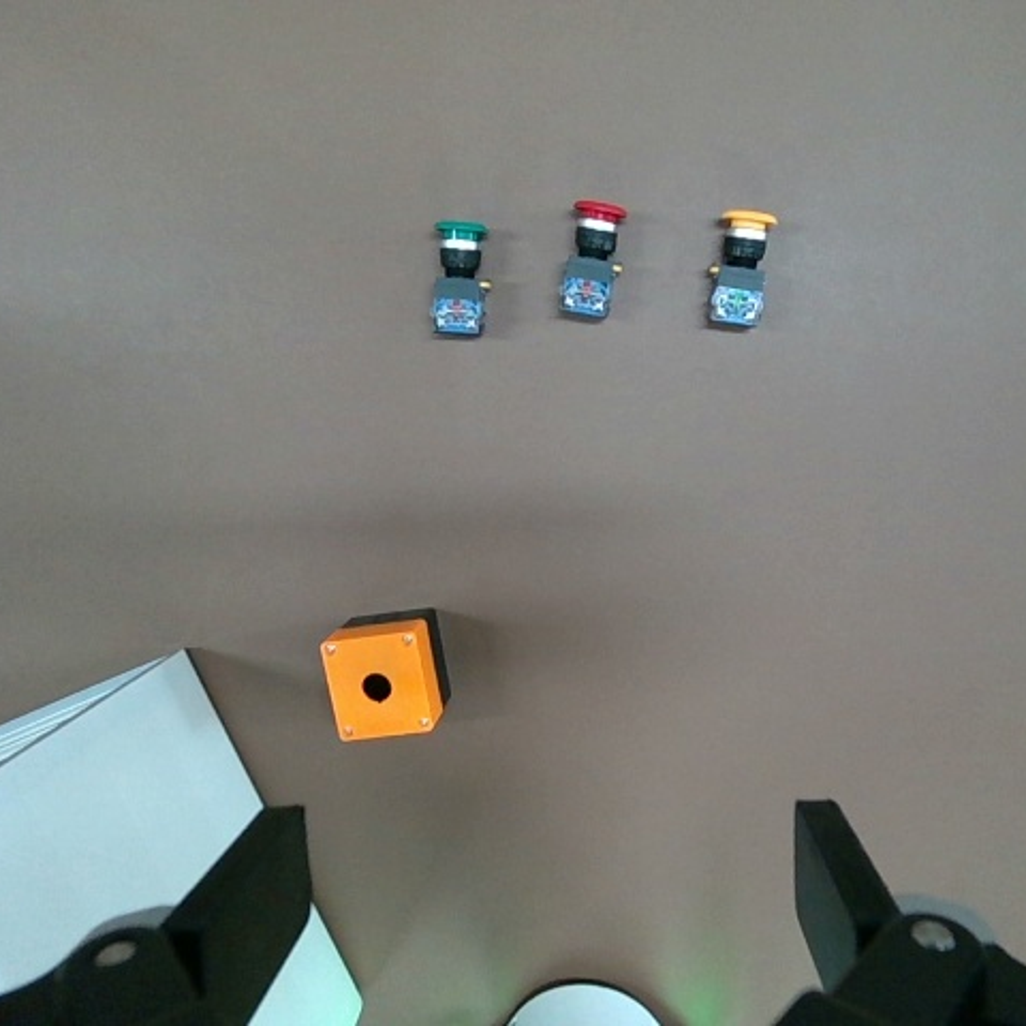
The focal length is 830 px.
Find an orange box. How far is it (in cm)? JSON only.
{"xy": [383, 661], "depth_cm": 60.3}
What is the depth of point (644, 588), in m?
0.648
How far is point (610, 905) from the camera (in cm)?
70.1
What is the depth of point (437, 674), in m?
0.642
